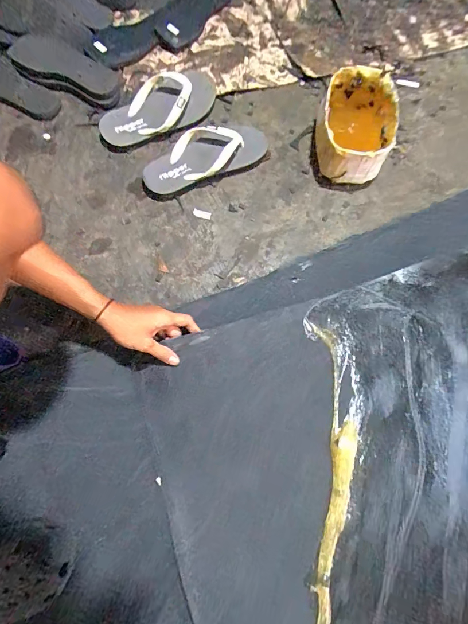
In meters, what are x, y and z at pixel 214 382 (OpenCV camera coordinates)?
(-0.029, 0.108, 0.528)

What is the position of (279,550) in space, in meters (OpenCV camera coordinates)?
(0.062, 0.323, 0.467)

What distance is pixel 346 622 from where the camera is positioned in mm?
444

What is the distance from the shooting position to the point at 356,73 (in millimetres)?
628

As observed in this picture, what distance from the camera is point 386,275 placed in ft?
1.959

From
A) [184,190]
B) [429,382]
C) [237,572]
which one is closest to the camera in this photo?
[237,572]

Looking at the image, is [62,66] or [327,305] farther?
[62,66]

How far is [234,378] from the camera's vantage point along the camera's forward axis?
0.526 metres

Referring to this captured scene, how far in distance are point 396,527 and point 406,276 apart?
38.9cm

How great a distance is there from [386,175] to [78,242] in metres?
0.600

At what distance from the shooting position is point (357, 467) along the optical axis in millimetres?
510

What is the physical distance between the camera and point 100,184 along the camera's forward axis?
2.166ft

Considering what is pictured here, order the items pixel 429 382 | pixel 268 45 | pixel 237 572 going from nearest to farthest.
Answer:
pixel 237 572 → pixel 429 382 → pixel 268 45

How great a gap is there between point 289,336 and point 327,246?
0.628 ft

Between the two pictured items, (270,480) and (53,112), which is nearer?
(270,480)

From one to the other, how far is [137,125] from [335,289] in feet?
1.608

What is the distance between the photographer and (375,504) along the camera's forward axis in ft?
1.628

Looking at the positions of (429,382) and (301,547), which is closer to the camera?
(301,547)

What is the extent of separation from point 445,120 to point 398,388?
1.898ft

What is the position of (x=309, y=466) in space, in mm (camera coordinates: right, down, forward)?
(109, 224, 499)

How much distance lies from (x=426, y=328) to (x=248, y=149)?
46.3 cm

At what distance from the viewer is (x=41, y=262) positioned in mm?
431

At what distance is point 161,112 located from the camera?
66.2cm
